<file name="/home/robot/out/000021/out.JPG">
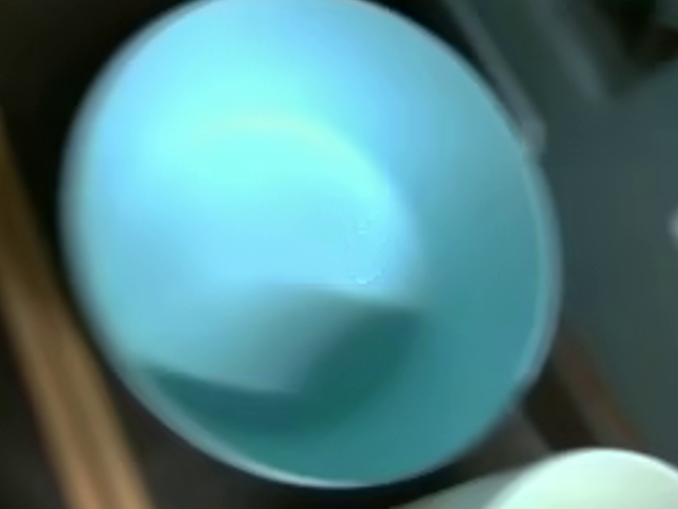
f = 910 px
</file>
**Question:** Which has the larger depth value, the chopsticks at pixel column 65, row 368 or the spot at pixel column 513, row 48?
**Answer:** The spot at pixel column 513, row 48

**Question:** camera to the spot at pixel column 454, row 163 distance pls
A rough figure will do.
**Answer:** 245 mm

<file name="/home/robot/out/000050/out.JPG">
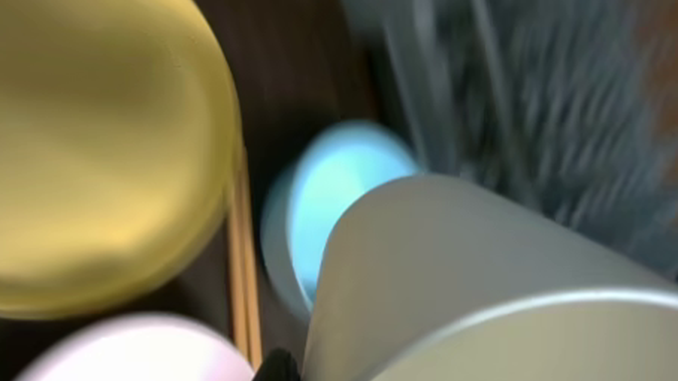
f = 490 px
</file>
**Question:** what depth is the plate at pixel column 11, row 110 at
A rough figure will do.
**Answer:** 209 mm

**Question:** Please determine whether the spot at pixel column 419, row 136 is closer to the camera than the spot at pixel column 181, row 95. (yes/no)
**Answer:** No

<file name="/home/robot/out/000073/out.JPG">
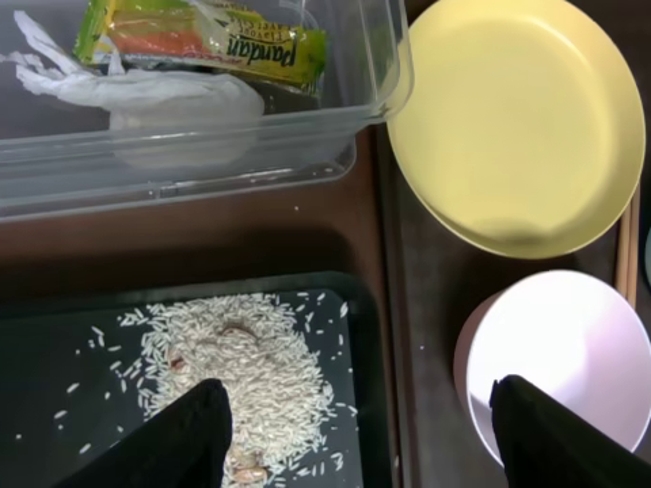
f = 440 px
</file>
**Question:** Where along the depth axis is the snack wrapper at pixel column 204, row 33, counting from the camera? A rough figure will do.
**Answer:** 262 mm

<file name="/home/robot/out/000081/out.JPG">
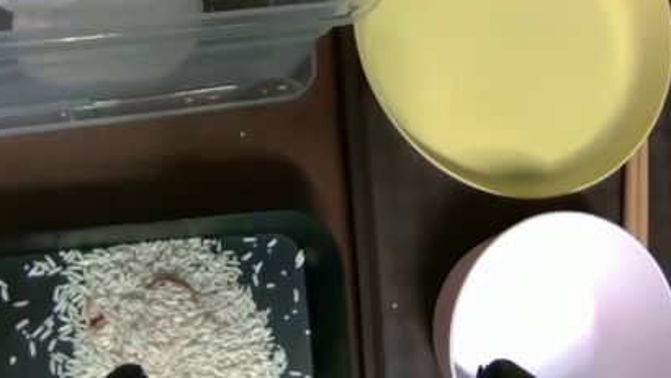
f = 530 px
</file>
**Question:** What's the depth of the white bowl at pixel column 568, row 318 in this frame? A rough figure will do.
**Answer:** 294 mm

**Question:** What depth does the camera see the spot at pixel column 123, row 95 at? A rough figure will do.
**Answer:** 250 mm

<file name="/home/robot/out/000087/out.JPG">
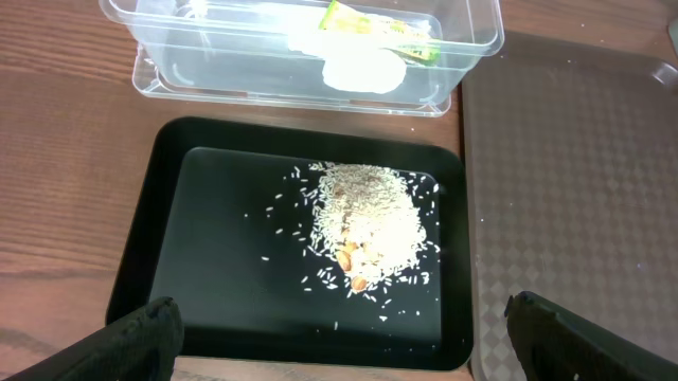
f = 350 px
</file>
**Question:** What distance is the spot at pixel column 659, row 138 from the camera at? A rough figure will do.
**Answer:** 401 mm

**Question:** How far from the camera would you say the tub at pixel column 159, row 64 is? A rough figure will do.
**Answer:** 305 mm

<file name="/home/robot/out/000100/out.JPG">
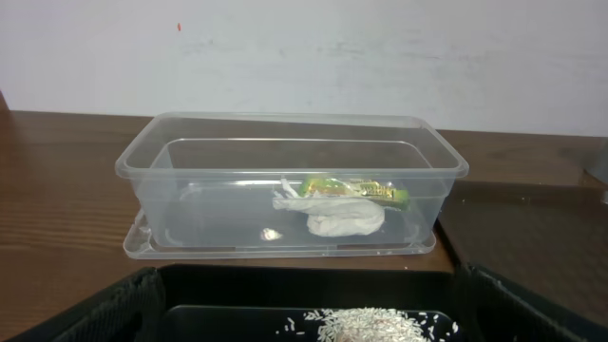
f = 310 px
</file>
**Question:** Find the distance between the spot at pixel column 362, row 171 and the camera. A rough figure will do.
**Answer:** 266 mm

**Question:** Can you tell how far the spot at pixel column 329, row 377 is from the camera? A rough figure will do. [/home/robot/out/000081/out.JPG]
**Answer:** 260 mm

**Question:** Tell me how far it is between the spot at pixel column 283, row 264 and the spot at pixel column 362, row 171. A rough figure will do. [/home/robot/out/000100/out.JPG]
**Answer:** 122 mm

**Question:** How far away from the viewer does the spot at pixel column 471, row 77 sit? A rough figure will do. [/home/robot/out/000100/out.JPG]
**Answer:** 570 mm

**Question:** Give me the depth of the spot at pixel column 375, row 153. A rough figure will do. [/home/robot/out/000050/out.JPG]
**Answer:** 307 mm

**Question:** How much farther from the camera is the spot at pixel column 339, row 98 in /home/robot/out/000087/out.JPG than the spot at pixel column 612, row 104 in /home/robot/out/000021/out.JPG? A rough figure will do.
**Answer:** 112 mm

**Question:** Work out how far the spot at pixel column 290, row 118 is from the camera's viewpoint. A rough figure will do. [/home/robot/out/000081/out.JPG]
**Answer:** 273 mm

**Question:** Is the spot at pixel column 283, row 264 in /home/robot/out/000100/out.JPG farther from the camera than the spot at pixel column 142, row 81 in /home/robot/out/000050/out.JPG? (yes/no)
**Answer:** Yes

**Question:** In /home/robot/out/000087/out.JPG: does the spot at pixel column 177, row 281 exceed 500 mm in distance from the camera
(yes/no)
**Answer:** No

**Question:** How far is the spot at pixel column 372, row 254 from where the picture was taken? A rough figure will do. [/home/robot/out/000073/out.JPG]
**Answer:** 277 mm

